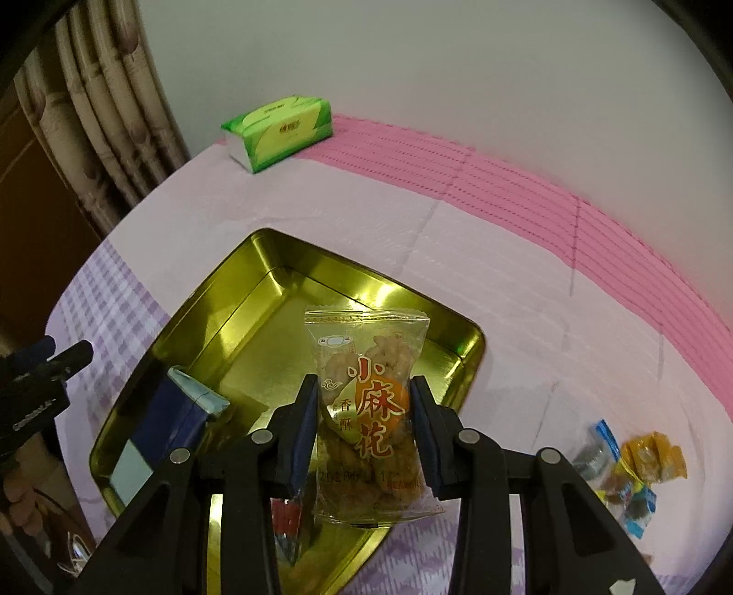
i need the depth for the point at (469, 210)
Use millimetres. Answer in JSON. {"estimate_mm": 294}
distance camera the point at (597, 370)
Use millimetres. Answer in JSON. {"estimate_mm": 192}
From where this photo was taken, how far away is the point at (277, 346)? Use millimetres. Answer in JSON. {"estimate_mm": 215}
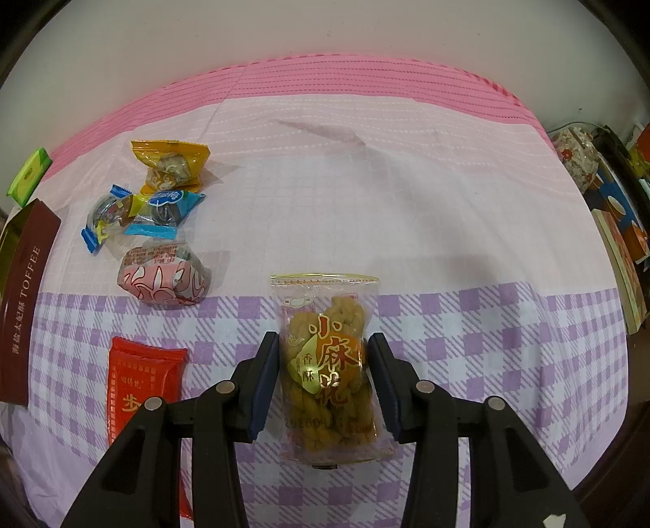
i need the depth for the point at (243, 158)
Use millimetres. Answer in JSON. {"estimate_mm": 185}
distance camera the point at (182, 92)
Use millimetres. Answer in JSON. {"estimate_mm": 268}
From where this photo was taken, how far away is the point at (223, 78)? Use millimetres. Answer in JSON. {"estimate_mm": 273}
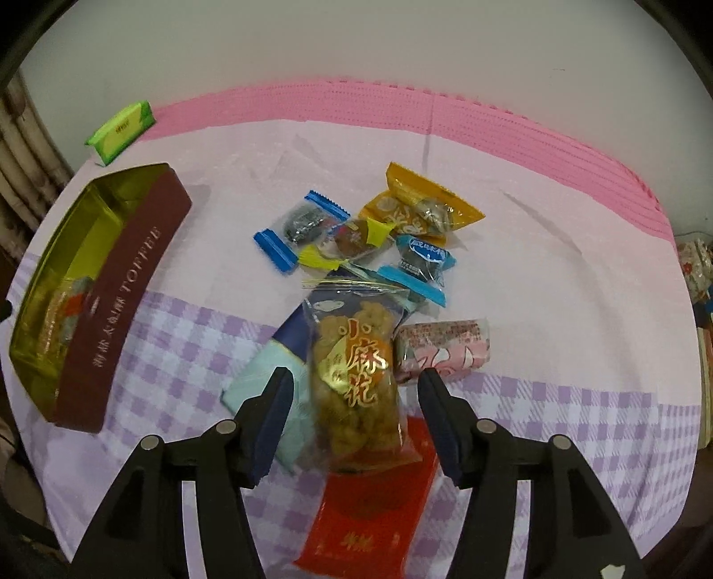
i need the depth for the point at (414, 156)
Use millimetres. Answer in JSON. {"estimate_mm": 239}
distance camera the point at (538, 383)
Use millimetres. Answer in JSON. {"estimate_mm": 146}
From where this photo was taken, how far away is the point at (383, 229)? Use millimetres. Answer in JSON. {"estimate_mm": 174}
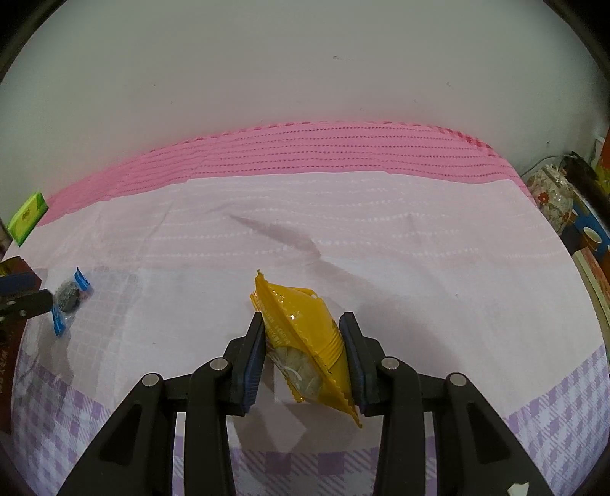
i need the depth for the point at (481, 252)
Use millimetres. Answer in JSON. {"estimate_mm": 162}
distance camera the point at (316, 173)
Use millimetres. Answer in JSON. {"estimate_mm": 241}
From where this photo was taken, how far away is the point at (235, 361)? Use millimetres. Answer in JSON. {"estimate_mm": 77}
